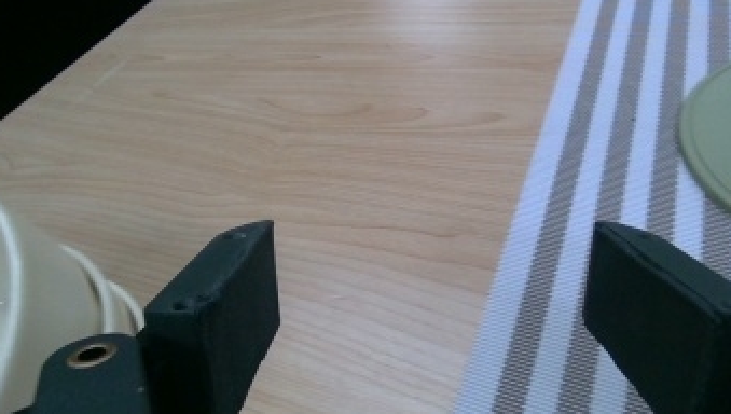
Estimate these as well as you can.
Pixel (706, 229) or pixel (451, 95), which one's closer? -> pixel (706, 229)
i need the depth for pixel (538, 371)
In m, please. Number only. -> 0.179
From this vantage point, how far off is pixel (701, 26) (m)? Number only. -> 0.290
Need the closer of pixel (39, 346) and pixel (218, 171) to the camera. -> pixel (39, 346)
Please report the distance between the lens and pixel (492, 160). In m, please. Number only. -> 0.262
